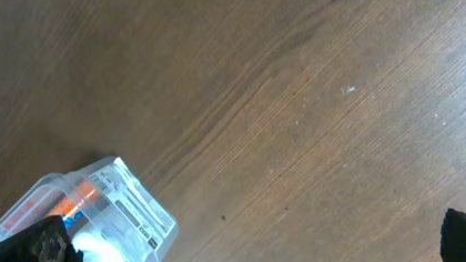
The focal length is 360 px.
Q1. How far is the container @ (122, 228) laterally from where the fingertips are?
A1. left 106 millimetres

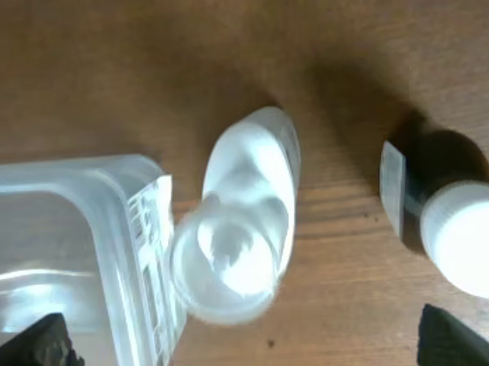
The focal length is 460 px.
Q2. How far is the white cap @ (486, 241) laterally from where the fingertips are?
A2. right 74 millimetres

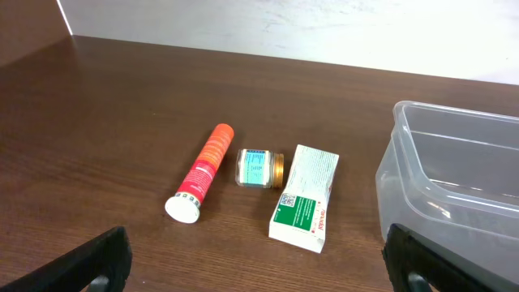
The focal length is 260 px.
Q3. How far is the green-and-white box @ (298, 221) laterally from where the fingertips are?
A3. right 35 millimetres

